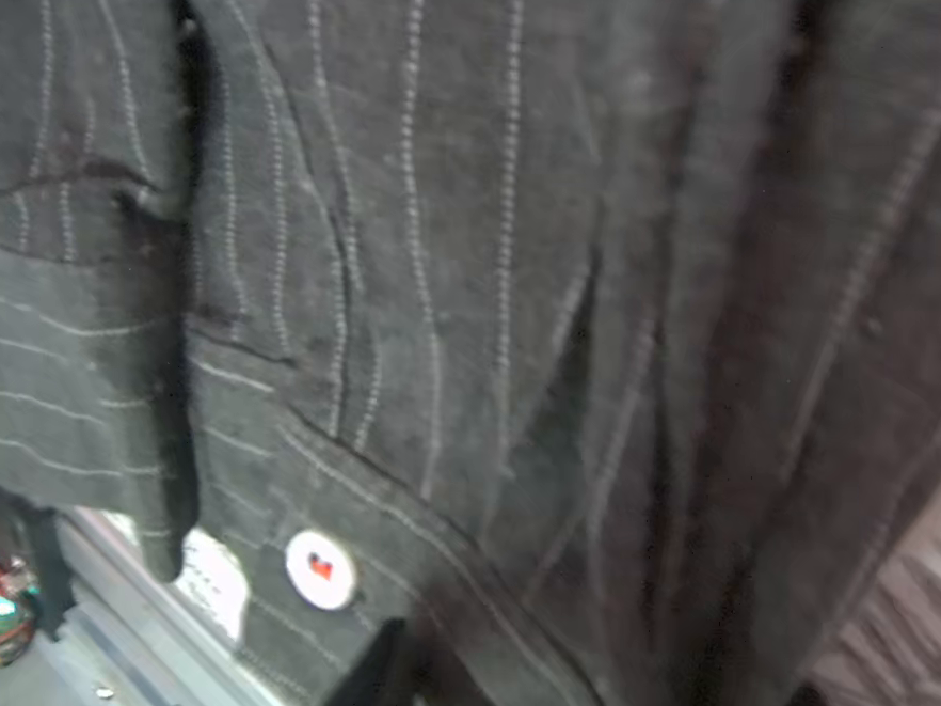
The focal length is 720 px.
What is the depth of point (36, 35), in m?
0.106
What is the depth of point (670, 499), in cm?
7.5
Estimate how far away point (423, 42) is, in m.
0.072
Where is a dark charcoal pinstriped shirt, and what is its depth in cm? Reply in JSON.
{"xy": [525, 43], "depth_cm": 6.7}
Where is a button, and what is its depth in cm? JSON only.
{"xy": [319, 564], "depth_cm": 10.6}
